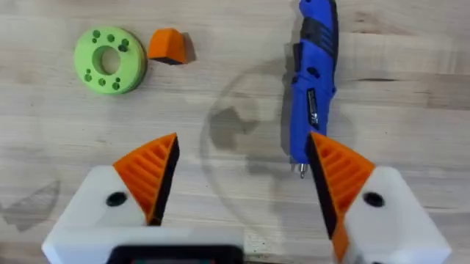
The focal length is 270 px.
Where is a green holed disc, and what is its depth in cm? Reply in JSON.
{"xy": [103, 37], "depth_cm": 34.3}
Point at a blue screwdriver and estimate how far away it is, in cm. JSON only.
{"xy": [316, 50], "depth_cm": 31.8}
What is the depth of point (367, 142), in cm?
36.8
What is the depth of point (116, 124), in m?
0.380
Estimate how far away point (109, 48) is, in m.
0.361
